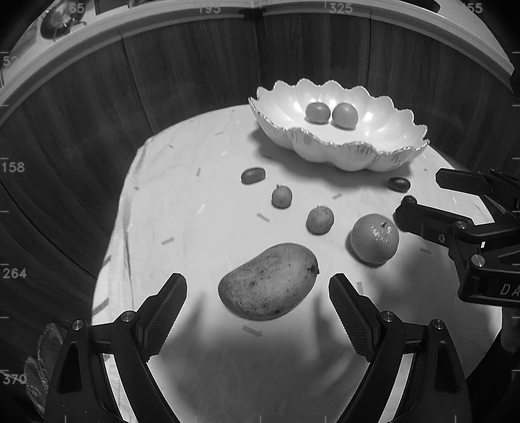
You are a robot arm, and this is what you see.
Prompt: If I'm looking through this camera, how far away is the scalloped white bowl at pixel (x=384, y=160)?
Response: 18 cm

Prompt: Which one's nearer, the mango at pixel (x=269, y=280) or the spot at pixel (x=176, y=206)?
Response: The mango at pixel (x=269, y=280)

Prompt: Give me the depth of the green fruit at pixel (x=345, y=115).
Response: 28 cm

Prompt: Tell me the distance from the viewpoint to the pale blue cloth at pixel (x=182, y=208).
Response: 22 cm

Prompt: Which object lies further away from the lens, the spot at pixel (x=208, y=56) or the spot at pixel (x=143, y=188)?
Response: The spot at pixel (x=208, y=56)

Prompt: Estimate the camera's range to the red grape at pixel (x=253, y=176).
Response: 23 cm

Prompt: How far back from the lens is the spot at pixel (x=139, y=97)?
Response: 34 cm

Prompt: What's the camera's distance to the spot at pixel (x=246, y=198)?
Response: 22 cm

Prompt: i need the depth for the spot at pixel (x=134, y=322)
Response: 6 cm

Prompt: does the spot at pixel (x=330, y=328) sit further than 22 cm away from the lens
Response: No

